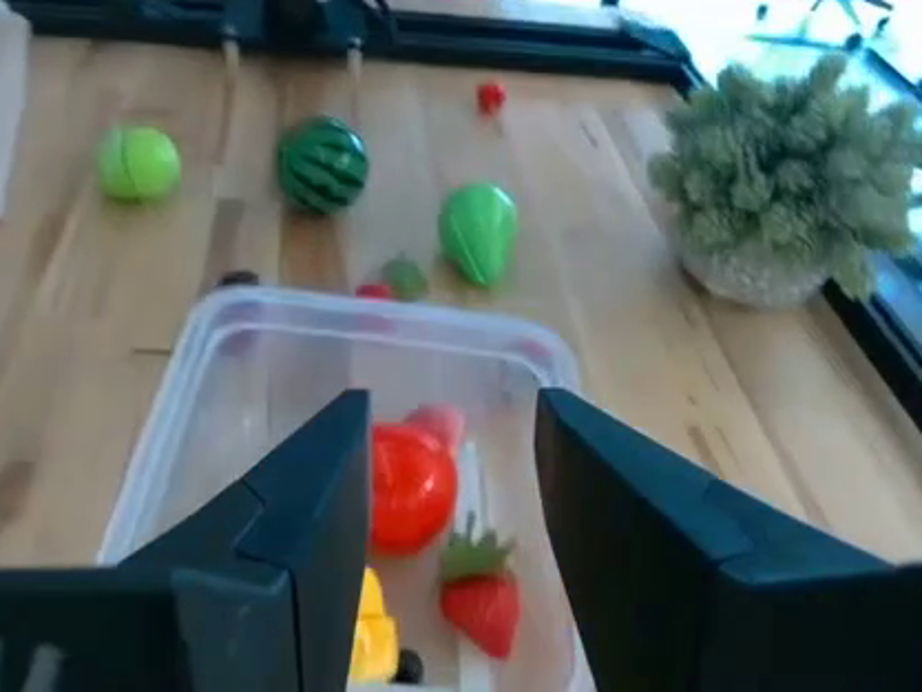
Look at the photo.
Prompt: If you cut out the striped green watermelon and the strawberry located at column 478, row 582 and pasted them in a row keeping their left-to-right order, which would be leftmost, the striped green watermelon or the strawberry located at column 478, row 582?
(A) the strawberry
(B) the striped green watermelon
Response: B

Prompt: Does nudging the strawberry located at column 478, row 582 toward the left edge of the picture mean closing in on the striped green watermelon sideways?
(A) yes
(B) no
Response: A

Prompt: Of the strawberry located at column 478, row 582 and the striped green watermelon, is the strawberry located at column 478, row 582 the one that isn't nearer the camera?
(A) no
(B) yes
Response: A

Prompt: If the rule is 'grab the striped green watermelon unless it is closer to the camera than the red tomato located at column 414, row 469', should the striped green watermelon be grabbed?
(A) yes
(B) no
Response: A

